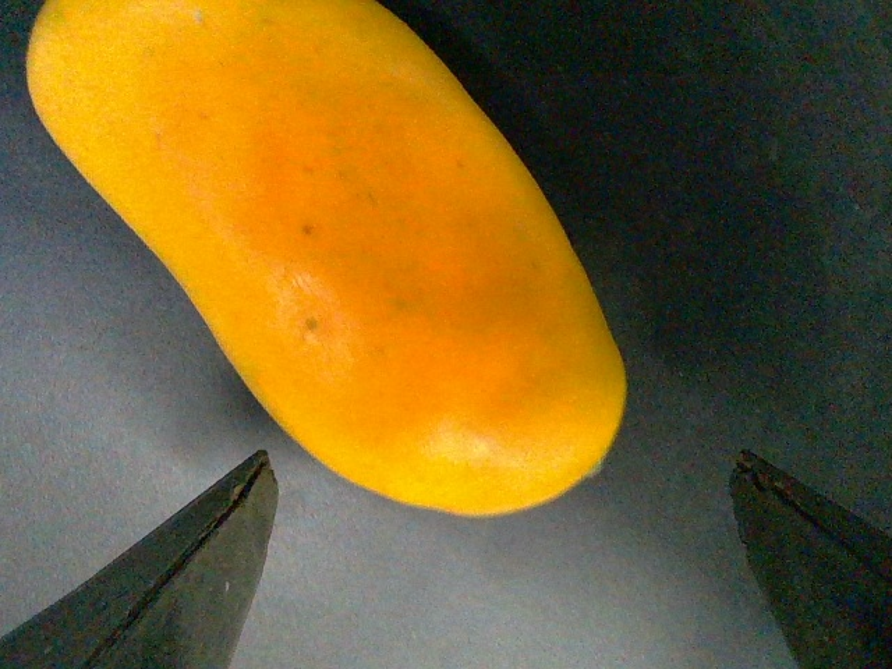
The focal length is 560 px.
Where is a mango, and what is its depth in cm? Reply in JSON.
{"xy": [336, 251], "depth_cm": 7.9}
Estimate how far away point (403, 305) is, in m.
0.08
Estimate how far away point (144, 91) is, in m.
0.08
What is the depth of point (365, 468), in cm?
8.9
